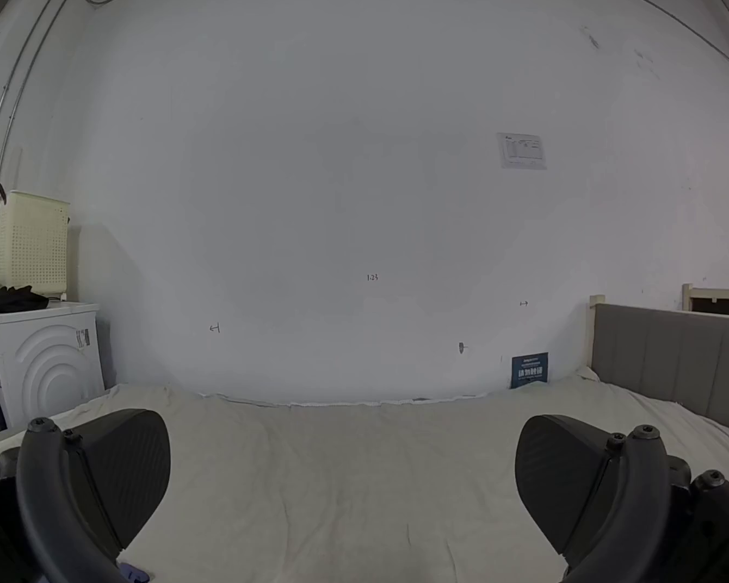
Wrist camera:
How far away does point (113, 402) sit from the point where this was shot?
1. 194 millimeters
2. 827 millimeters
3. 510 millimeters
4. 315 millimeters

2.

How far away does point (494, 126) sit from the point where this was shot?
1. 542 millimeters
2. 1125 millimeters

2.

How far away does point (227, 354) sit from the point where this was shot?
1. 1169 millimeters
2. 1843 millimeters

1.

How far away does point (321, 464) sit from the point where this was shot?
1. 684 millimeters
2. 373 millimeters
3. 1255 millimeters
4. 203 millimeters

1.

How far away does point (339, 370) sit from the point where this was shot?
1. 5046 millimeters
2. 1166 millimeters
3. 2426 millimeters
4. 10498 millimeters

2.

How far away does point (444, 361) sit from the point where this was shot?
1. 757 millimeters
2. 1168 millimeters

2.

